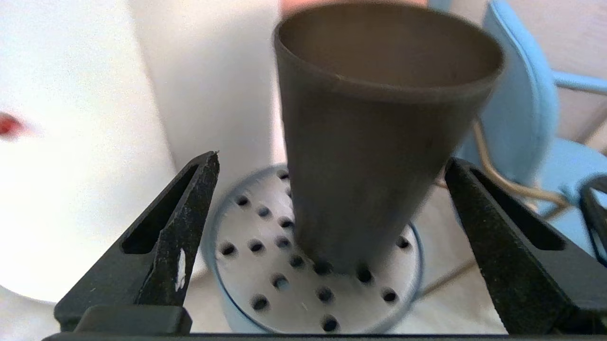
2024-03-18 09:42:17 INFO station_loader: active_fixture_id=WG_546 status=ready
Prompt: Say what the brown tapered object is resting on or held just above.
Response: The brown tapered object is on or just above a round, light-coloured surface.

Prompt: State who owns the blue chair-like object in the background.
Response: can't tell from the photo

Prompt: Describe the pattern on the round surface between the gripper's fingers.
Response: rows of dark round holes

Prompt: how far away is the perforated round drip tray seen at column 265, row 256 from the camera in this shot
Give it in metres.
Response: 0.173

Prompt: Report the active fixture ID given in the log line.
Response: WG_546

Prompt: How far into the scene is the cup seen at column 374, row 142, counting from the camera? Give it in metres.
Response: 0.098

